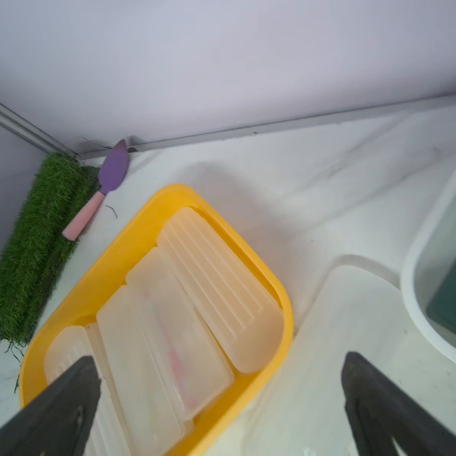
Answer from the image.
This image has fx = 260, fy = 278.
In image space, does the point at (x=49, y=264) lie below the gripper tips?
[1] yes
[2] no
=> 2
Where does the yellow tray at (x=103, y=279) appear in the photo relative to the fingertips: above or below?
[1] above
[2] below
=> 1
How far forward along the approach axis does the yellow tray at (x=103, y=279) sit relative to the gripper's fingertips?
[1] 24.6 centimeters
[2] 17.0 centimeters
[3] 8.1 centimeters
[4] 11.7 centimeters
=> 1
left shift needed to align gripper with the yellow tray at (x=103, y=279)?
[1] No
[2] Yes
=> 2
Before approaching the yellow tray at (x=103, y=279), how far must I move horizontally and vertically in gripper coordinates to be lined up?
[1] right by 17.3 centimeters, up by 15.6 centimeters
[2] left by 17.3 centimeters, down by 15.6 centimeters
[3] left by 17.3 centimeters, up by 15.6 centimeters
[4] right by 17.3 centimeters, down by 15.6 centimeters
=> 2
